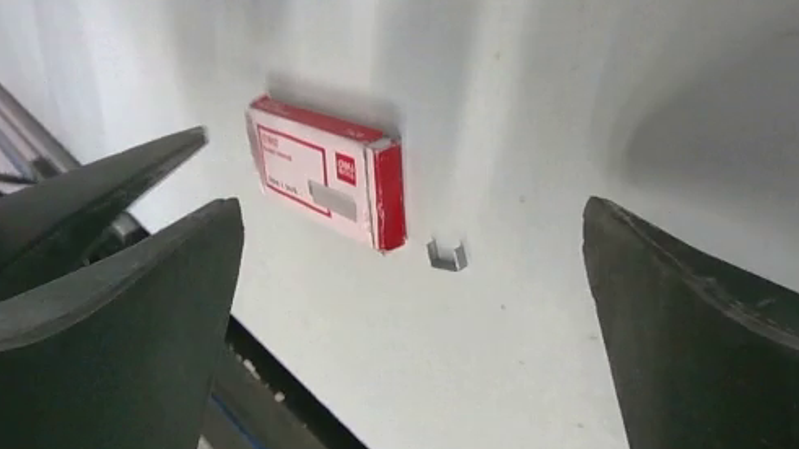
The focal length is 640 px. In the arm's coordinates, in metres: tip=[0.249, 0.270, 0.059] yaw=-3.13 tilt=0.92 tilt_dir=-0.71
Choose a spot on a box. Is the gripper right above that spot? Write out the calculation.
Box: at (327, 166)
Where the gripper would land: (503, 170)
Offset right in the picture ≈ -0.065 m
Offset up in the picture ≈ -0.014 m
Picture right, in the arm's axes = (cos(yaw), sin(yaw)) = (cos(-3.13), sin(-3.13)) = (-1.000, -0.012)
Picture up, in the arm's axes = (-sin(yaw), cos(yaw)) = (0.012, -1.000)
Move = offset right × picture right + offset up × picture up = -0.065 × (-1.000, -0.012) + (-0.014) × (0.012, -1.000) = (0.065, 0.015) m
New position = tip + move = (0.249, 0.270) + (0.065, 0.015) = (0.314, 0.285) m
Length of the move = √(0.065² + 0.015²) = 0.067 m
Lined up (within 0.02 m)? 0.067 ≥ 0.02, so no
